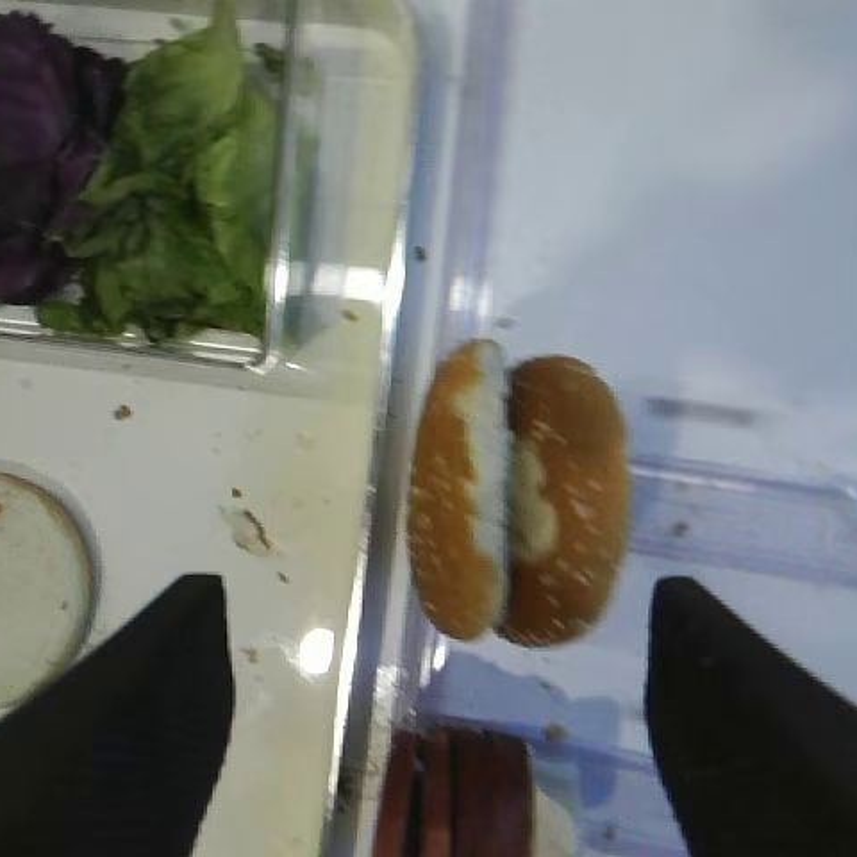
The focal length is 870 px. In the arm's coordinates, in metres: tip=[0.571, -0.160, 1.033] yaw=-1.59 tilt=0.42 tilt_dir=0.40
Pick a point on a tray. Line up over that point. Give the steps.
Tray: at (331, 647)
Spot straight below the gripper: (516, 522)
Offset right in the picture ≈ -0.078 m
Offset up in the picture ≈ -0.061 m
Picture right, in the arm's axes = (cos(yaw), sin(yaw)) = (cos(-1.59), sin(-1.59)) = (-0.019, -1.000)
Picture up, in the arm's axes = (-sin(yaw), cos(yaw)) = (1.000, -0.019)
Move = offset right · picture right + offset up · picture up = -0.078 · (-0.019, -1.000) + (-0.061) · (1.000, -0.019) = (-0.060, 0.079) m
Goal = tip + move = (0.571, -0.160) + (-0.060, 0.079) = (0.511, -0.081) m
Length of the move = √((-0.060)² + 0.079²) = 0.099 m
Lined up already (within 0.02 m)? 0.099 ≥ 0.02, so no
